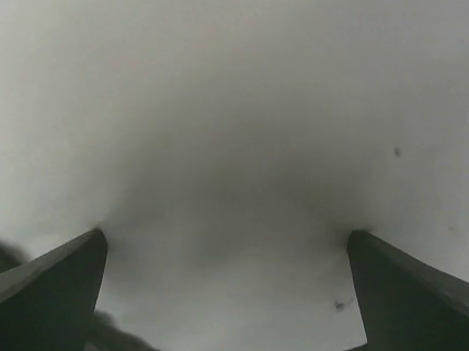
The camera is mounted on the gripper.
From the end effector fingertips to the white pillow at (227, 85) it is 5 cm.
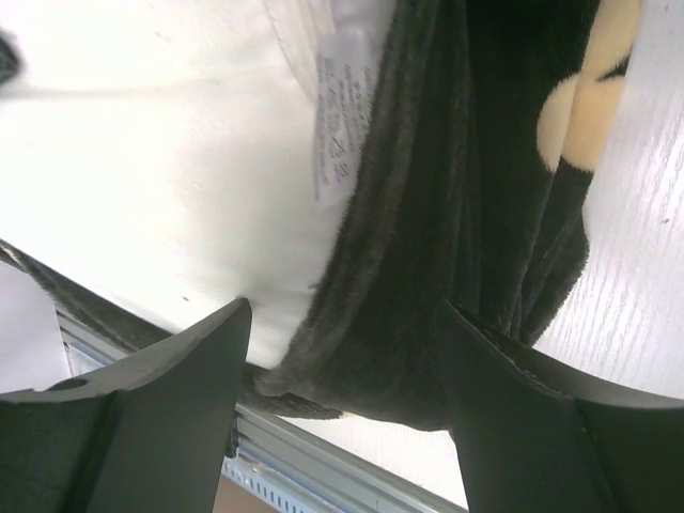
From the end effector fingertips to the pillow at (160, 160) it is 8 cm.
